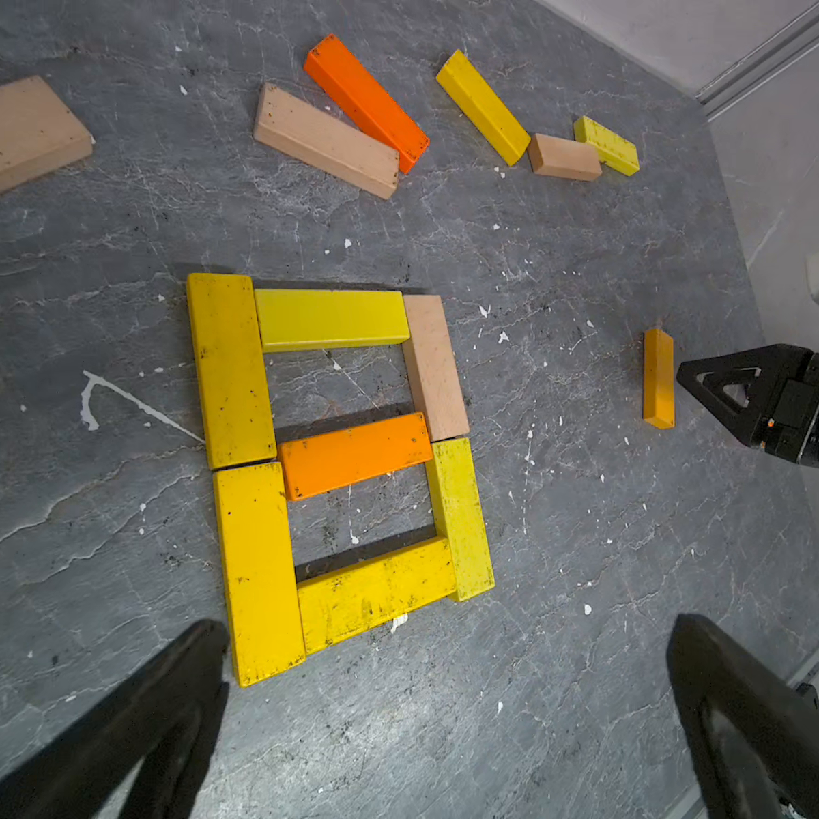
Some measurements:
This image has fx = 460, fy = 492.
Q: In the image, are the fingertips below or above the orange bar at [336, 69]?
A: Below.
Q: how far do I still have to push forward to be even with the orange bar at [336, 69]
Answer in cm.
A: Approximately 29.1 cm.
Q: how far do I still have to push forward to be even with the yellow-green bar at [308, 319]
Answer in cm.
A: Approximately 17.9 cm.
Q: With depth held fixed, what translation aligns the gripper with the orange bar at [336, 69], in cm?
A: 7.3 cm left; 12.8 cm up.
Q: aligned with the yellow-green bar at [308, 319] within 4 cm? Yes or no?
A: No.
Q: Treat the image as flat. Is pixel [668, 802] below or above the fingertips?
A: Below.
